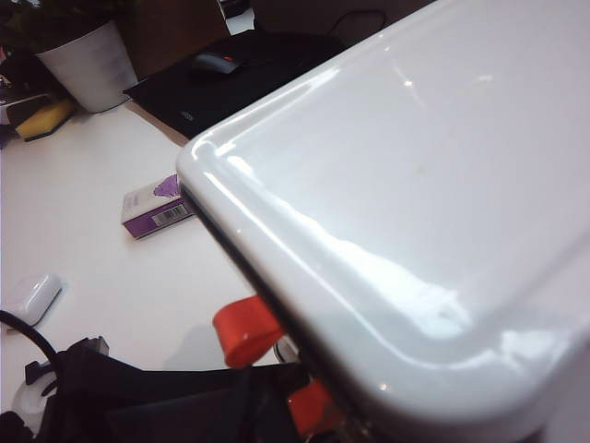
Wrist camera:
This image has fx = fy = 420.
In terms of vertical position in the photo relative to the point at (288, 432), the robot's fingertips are further up.
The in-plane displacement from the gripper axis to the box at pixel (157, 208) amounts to 5.2in to the left and 4.6in down.
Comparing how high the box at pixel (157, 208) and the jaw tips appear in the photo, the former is higher.
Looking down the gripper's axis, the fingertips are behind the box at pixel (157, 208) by 11.1in.
